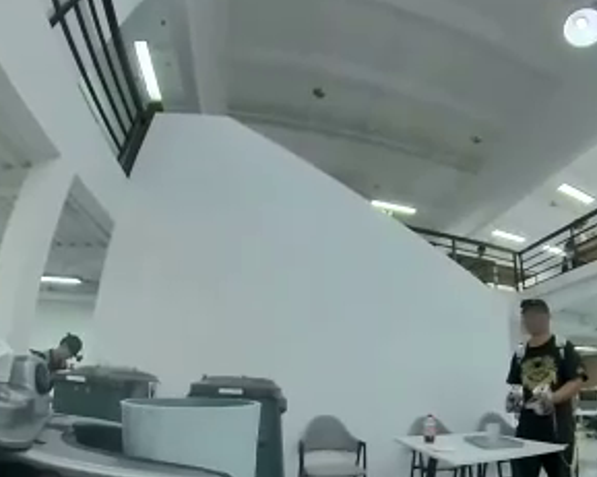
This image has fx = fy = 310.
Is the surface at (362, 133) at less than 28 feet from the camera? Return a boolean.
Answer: True
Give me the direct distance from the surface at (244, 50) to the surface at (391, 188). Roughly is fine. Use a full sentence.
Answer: The direct distance between the surface at (244, 50) and the surface at (391, 188) works out to 14 feet.
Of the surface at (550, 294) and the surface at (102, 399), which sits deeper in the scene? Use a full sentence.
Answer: In this photo, of the surface at (550, 294) and the surface at (102, 399), the more distant one is the surface at (550, 294).
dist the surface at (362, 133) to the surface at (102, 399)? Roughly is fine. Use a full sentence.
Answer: The surface at (102, 399) lies at a distance from the surface at (362, 133) of about 20 feet.
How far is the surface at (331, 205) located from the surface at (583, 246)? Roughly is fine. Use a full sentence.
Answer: The real-world distance between the surface at (331, 205) and the surface at (583, 246) is approximately 14 feet.
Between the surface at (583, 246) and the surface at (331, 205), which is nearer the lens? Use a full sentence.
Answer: Of the two, the surface at (331, 205) and the surface at (583, 246), the one nearest the camera is the surface at (331, 205).
